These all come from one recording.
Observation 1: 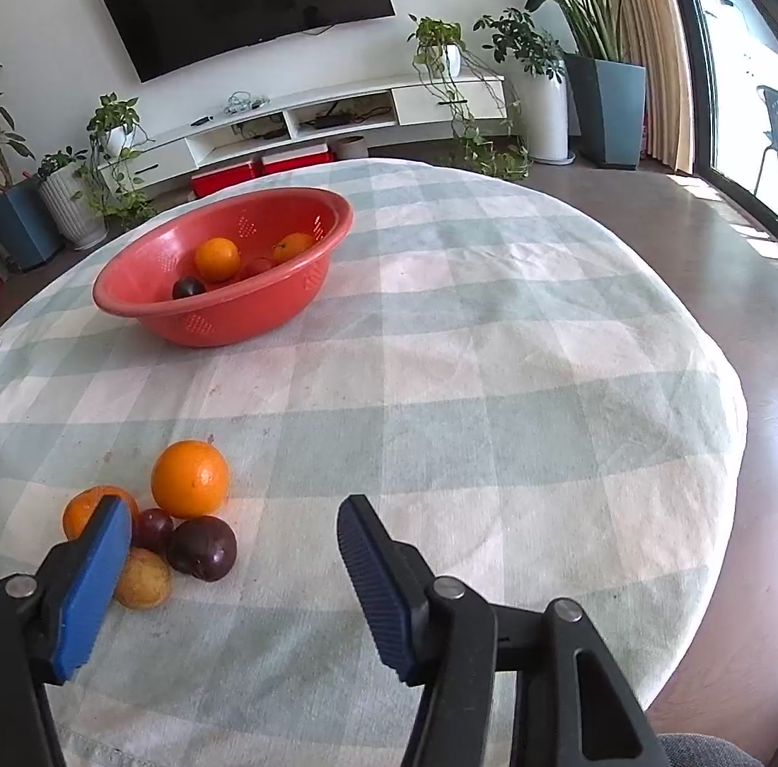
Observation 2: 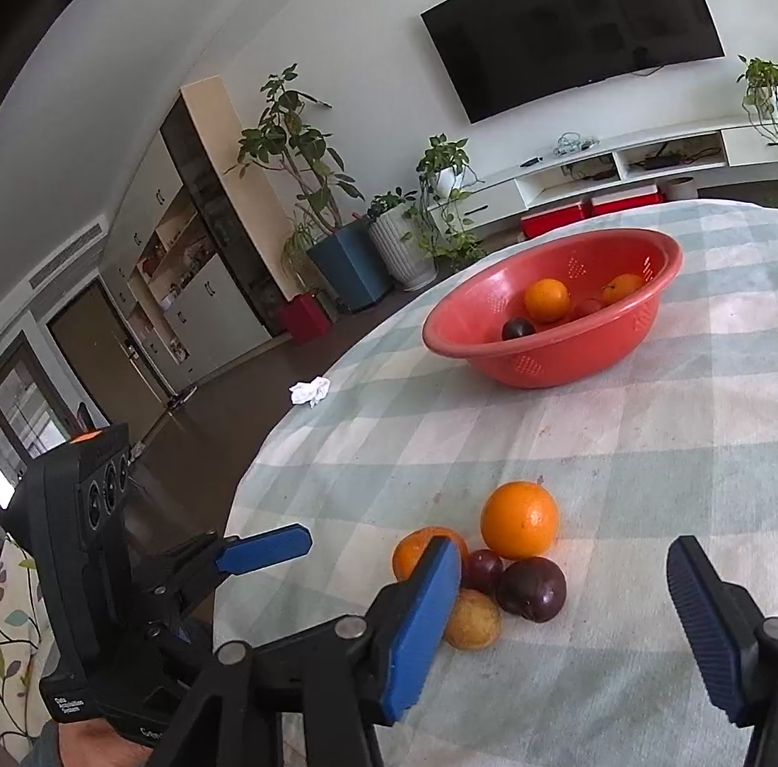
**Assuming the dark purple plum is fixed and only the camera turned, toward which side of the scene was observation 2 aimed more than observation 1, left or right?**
Left.

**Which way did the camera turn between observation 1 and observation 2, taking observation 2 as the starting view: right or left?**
Right.

